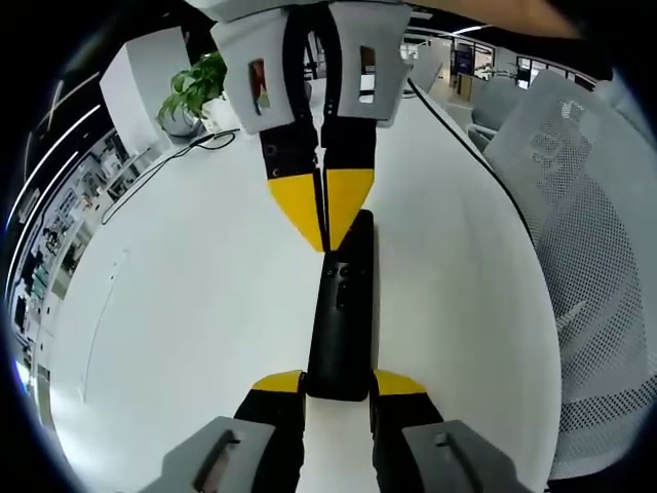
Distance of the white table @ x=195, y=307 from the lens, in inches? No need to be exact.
~7 inches.

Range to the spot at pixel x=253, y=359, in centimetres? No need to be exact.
~14 centimetres.

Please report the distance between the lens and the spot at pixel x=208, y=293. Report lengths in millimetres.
~178 millimetres.

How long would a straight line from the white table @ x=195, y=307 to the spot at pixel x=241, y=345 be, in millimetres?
~69 millimetres.

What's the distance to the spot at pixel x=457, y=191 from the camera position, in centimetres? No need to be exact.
~22 centimetres.

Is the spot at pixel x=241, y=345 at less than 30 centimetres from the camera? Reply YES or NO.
YES.

